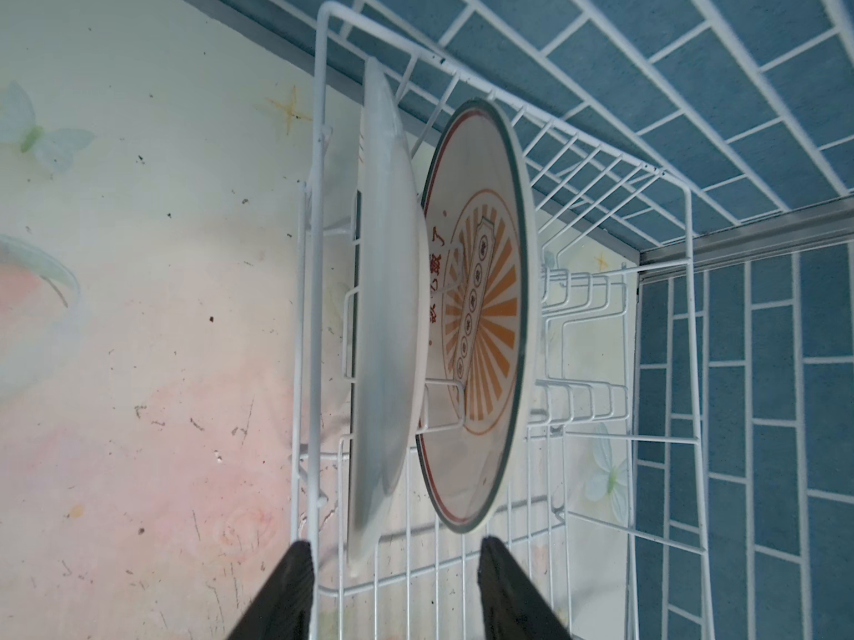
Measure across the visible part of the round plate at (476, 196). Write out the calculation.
Actual size ≈ 15.8 cm
Edge pixels: (474, 528), (484, 100)
Size in the image = √((484 − 474)² + (528 − 100)²) = 428 px
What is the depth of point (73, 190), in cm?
21.1
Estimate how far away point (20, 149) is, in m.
0.202
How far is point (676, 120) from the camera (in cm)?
31.7
